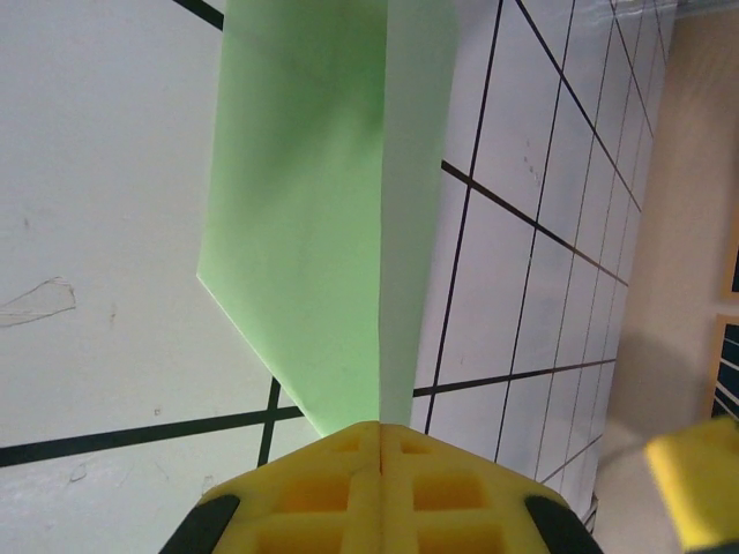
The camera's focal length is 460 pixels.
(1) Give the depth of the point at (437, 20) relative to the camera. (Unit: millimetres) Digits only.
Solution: 177
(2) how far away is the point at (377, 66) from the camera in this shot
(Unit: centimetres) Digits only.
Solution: 15.0
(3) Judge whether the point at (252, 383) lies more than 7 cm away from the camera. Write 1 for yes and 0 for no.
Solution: 1
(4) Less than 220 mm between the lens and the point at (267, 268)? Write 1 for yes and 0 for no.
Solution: 1
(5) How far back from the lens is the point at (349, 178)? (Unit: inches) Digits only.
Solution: 5.8
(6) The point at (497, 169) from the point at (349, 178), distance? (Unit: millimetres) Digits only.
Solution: 120
